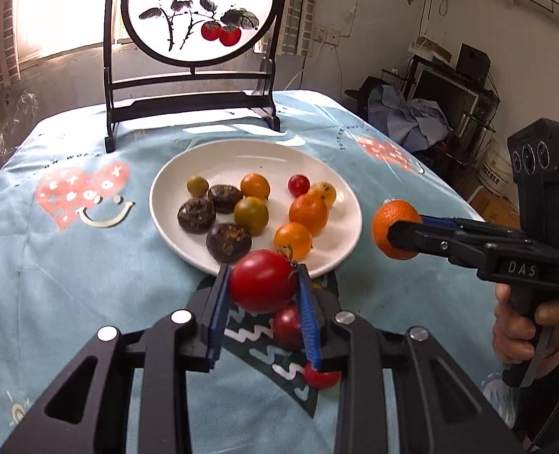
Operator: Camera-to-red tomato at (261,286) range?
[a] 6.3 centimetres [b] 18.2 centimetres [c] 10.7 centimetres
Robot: c
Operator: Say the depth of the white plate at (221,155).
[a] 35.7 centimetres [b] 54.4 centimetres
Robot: a
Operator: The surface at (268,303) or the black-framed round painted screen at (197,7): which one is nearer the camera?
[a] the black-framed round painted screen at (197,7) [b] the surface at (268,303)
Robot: b
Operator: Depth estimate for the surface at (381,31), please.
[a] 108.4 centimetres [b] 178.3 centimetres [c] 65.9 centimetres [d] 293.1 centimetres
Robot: a
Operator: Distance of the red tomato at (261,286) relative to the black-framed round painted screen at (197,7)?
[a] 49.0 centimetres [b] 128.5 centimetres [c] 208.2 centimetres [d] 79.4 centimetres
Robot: a
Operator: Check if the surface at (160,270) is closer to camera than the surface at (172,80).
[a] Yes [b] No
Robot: a
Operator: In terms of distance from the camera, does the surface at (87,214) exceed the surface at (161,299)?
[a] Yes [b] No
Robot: a
